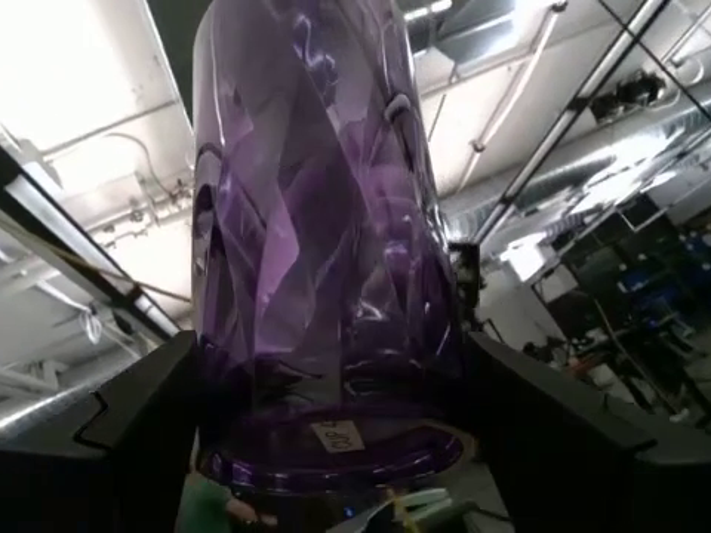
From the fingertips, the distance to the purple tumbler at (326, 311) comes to 2 centimeters.
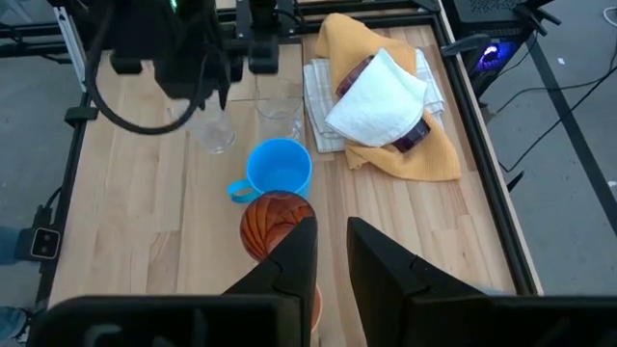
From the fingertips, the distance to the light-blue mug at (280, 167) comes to 38 centimeters.
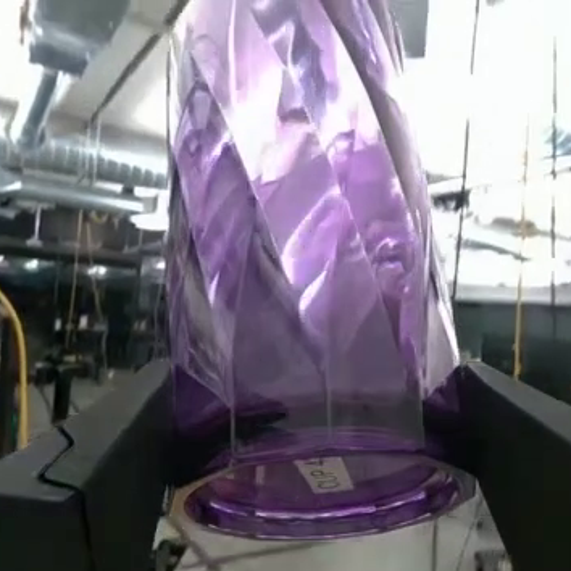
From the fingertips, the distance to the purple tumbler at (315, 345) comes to 2 centimeters.
